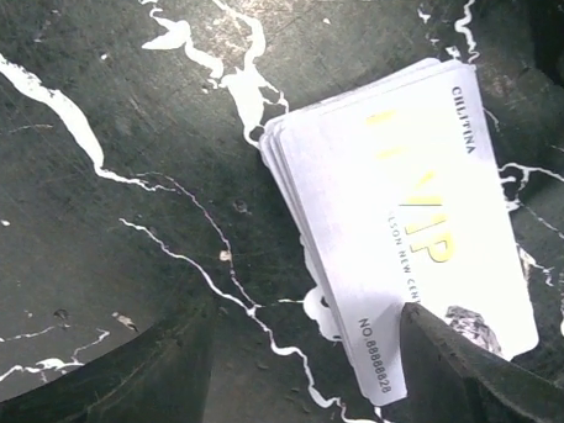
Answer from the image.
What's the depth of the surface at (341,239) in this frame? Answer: 14.5 centimeters.
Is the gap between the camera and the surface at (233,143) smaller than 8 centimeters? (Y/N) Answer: N.
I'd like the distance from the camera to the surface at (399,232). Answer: 14.6 centimeters.
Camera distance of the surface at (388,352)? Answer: 15.2 centimeters.
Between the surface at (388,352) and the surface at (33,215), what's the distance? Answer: 11.1 centimeters.
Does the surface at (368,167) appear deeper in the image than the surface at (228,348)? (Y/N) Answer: N.
